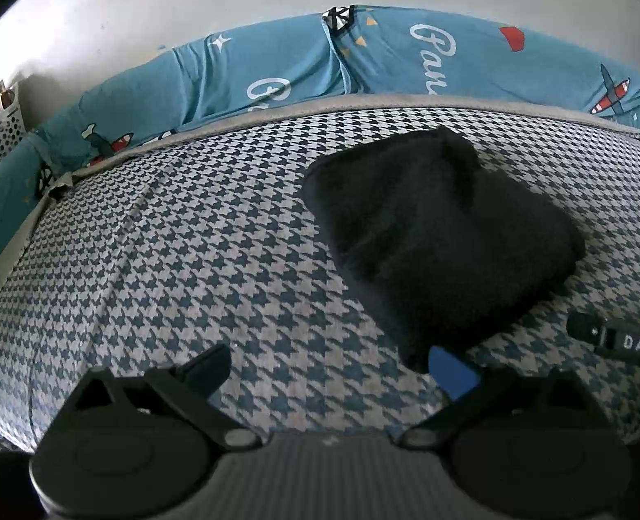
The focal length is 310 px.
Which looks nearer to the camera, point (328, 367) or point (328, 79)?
point (328, 367)

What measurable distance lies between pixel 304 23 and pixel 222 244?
402 mm

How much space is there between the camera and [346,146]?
0.378m

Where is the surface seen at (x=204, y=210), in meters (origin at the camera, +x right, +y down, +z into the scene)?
(-0.137, -0.059, 0.341)

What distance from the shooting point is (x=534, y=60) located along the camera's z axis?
0.385 m

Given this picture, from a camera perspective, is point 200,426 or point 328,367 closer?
point 200,426

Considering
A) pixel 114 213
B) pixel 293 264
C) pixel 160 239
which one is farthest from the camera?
pixel 114 213

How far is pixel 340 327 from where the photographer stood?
0.220m

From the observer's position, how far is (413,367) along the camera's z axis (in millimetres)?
181

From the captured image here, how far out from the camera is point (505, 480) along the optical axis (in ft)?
0.125

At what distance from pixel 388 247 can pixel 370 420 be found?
12.6 cm

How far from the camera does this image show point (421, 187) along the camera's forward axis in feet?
0.837

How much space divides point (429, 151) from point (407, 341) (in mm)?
195

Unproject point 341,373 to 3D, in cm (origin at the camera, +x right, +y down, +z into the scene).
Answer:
(1.4, 7.6, 19.6)

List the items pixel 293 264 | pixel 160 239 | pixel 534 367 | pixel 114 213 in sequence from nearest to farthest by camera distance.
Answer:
pixel 534 367
pixel 293 264
pixel 160 239
pixel 114 213

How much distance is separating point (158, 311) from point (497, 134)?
48.7cm

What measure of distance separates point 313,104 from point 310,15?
0.568 ft

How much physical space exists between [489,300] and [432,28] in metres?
0.482

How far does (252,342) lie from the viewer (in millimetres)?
221

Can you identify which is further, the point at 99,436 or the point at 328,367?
the point at 328,367

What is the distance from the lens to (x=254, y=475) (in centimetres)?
4.6

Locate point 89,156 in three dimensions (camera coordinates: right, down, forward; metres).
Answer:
(-0.508, -0.236, 0.503)

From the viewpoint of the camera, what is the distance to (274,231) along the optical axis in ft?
0.991
